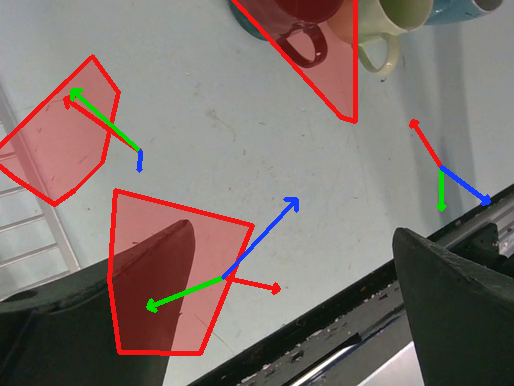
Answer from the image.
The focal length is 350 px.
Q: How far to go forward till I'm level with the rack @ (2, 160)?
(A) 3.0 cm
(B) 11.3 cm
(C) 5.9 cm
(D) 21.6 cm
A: B
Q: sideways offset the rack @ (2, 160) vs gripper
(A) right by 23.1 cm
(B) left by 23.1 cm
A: B
